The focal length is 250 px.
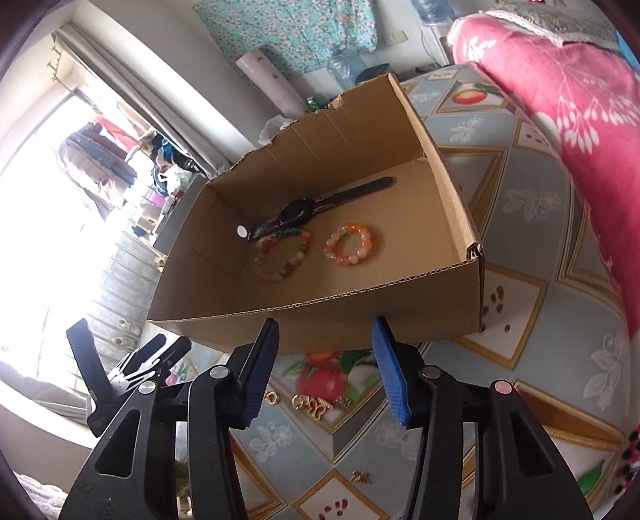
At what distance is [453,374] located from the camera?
14.7 cm

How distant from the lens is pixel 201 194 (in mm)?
307

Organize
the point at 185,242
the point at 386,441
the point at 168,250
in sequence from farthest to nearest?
the point at 168,250 → the point at 185,242 → the point at 386,441

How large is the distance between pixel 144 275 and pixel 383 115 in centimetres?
279.1

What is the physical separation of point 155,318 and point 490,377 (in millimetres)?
307

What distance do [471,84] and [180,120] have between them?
1.88 m

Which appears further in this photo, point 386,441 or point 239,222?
point 239,222

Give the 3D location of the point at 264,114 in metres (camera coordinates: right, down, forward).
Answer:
(-0.460, -1.199, 1.761)

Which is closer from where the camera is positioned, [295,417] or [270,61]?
[295,417]

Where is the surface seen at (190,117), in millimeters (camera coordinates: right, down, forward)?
(-955, -1053, 1431)

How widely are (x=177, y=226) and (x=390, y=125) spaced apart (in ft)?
4.97

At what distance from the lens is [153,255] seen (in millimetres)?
2280

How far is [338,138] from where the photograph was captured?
0.834 ft

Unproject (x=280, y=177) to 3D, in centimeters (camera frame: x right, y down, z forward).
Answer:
(-5.2, -10.7, 30.6)

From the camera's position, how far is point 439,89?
1.045 feet

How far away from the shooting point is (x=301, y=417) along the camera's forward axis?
0.654 ft

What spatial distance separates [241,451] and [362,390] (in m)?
0.17

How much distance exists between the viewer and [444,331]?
0.13 m

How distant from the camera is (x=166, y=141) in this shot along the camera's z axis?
1.61 meters

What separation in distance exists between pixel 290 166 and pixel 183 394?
27.6 centimetres

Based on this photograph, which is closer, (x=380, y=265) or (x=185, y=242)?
(x=380, y=265)

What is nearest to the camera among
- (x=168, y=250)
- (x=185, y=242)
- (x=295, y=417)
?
(x=295, y=417)

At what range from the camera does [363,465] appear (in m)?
0.14
